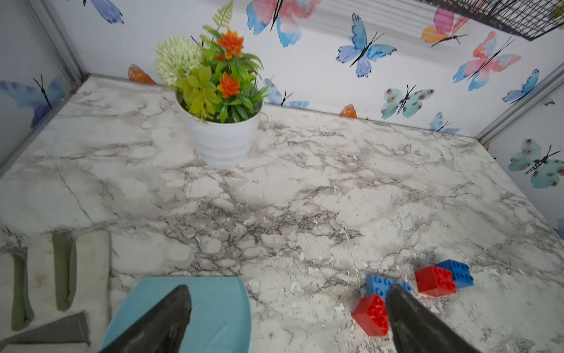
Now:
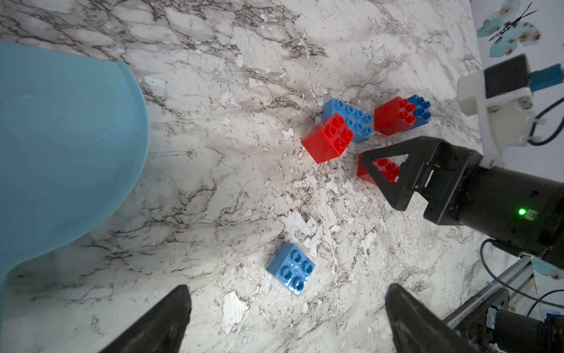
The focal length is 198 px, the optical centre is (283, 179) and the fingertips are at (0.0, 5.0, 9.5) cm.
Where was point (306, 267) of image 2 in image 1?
out of view
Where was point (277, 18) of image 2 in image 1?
[324, 219]
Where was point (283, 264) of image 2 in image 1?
out of view
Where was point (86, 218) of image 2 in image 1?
out of view
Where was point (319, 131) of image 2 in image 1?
[363, 311]
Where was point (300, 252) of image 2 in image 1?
out of view
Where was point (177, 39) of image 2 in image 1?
[266, 251]
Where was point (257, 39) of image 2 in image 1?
[312, 238]
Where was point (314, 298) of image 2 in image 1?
out of view
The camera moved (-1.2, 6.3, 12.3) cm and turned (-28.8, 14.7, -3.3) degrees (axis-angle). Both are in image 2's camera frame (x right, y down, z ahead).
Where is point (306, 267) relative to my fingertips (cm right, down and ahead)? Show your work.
Match in image 1: out of view, so can't triangulate
Depth by eye ≈ 19.0 cm
Right of the camera ≈ 2.2 cm
Down from the camera ≈ 7.8 cm
From the fingertips = (right, down, depth) - fingertips = (2.2, 7.8, 19.0) - (0.0, 5.0, 9.5) = (2.2, 2.8, 9.5) cm
Between the fingers? no
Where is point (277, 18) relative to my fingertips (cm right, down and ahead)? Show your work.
Match in image 1: (324, 219)
Lens distortion: small, but non-square pixels can throw off triangulation
Depth by eye ≈ 23.4 cm
Right of the camera ≈ -0.8 cm
Down from the camera ≈ -17.9 cm
From the fingertips = (right, down, depth) - fingertips = (-0.8, -17.9, 23.4) - (0.0, 5.0, 9.5) = (-0.8, -22.9, 13.9) cm
Between the fingers? no
